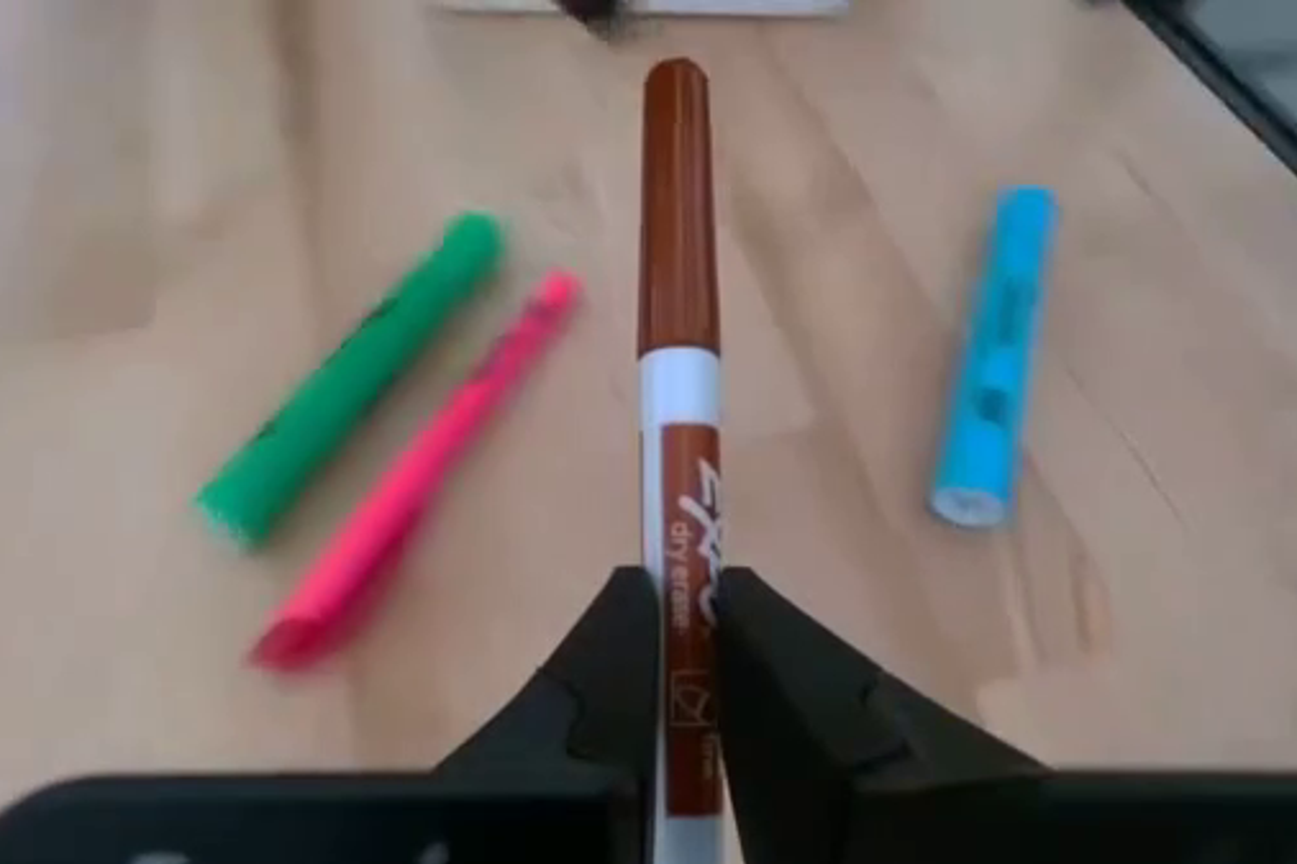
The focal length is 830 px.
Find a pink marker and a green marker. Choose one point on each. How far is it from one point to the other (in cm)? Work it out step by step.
Pink marker: at (313, 624), depth ~ 18.9 cm
Green marker: at (262, 478), depth ~ 20.2 cm
Gap in the image plane ~ 3.7 cm
Depth gap = 20.2 - 18.9 = 1.3 cm
Distance = sqrt(gap in the image plane**2 + depth gap**2) = sqrt(3.7**2 + 1.3**2) = 3.9 cm
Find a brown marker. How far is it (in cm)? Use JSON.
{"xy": [677, 324], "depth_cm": 10.8}
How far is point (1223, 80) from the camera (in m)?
0.314
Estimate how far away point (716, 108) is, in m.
0.299
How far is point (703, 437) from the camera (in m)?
0.104
